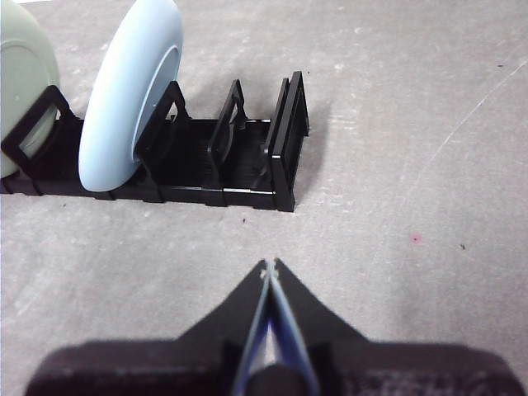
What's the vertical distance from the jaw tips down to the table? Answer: 182 millimeters
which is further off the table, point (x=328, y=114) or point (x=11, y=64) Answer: point (x=11, y=64)
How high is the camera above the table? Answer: 296 millimeters
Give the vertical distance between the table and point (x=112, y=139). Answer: 116 millimeters
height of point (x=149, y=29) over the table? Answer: 166 millimeters
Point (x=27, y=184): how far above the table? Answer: 19 millimeters
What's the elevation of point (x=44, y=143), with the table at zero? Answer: 28 millimeters
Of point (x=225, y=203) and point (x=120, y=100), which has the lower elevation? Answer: point (x=225, y=203)
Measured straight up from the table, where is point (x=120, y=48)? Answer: 169 millimeters
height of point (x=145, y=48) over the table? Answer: 158 millimeters
